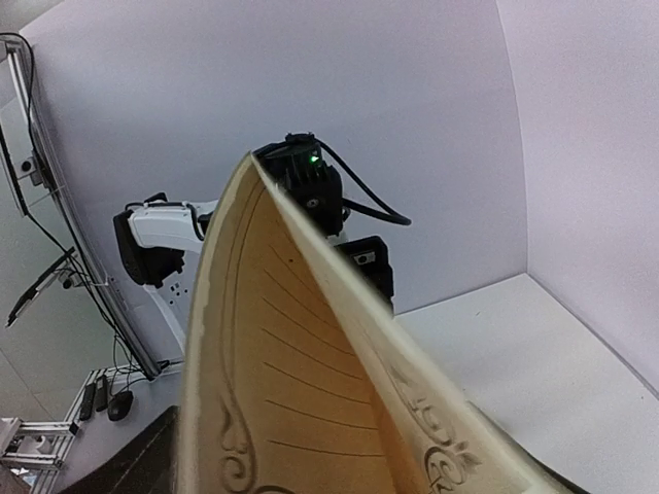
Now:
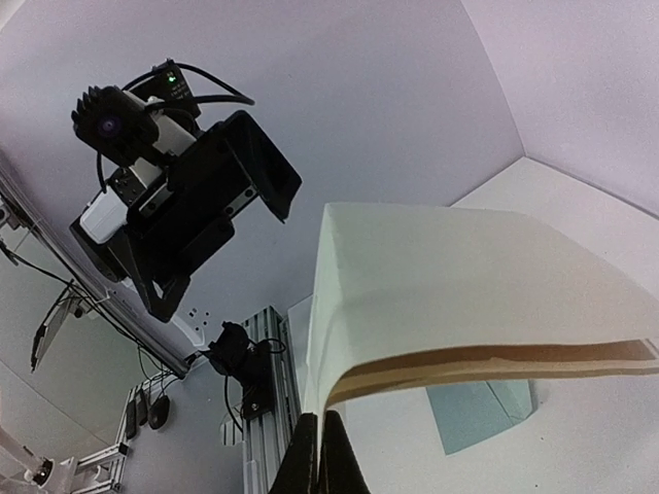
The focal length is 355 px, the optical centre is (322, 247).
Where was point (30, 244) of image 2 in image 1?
[45, 205]
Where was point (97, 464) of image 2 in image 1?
[41, 434]
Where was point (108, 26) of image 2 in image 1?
[197, 28]
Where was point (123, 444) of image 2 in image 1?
[74, 423]
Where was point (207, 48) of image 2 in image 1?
[283, 88]
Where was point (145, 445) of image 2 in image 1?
[98, 432]
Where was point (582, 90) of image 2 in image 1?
[599, 239]
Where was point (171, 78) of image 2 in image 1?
moved
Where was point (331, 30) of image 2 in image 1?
[400, 112]
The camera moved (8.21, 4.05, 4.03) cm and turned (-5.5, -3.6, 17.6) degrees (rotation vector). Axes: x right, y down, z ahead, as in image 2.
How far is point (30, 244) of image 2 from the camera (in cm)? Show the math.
In image 1: (45, 205)
Lens distortion: too large to triangulate
Estimated depth ≈ 71.5 cm
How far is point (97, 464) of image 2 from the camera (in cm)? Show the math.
In image 1: (41, 434)
Lens distortion: too large to triangulate
Estimated depth ≈ 72.1 cm
